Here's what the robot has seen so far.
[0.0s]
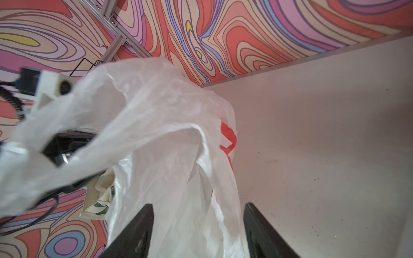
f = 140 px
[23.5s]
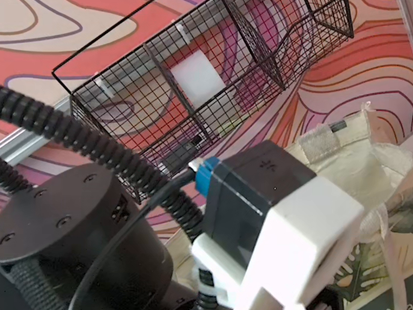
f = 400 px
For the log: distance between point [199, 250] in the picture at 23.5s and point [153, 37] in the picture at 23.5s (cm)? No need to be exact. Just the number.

48

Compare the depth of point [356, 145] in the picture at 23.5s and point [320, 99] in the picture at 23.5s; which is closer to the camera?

point [356, 145] in the picture at 23.5s

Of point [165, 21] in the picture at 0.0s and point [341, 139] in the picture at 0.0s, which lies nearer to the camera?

point [341, 139] in the picture at 0.0s

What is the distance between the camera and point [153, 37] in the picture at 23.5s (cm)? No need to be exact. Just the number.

59

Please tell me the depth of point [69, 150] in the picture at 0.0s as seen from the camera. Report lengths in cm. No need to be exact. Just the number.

17

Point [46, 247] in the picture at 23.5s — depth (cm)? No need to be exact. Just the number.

17

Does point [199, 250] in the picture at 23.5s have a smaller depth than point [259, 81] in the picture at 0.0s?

yes

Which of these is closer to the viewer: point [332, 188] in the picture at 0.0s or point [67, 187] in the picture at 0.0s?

point [67, 187] in the picture at 0.0s

